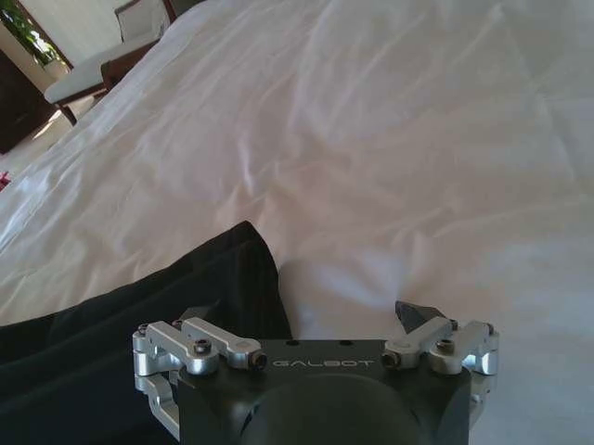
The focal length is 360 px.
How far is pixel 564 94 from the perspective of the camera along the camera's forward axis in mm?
283

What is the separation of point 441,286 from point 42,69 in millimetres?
5714

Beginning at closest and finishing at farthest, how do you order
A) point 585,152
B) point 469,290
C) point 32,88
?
point 469,290 → point 585,152 → point 32,88

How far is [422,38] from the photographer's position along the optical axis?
0.433 metres

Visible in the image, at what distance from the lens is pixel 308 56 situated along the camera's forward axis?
537mm

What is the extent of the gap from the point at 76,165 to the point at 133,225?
267 millimetres

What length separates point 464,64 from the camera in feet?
1.204

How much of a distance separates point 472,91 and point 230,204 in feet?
0.846

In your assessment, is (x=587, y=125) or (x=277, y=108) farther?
(x=277, y=108)

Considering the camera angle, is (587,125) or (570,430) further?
(587,125)

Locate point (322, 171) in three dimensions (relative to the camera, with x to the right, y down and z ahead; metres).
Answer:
(0.029, -0.053, 0.357)

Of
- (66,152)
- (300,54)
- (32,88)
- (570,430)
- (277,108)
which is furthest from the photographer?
(32,88)

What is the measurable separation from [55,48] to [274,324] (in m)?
4.798

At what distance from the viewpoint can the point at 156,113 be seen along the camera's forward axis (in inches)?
25.46

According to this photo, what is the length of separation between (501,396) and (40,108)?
5503 mm

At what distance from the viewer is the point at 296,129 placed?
423mm

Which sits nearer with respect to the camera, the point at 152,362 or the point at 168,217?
the point at 152,362

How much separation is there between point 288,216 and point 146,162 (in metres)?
0.291

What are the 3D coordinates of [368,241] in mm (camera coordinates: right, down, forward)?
(57, 12, 271)

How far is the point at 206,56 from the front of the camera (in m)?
0.779

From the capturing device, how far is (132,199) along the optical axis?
46.4 centimetres

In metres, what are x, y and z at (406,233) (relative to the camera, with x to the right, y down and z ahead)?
(0.082, 0.006, 0.261)

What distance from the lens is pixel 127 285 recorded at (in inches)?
12.93
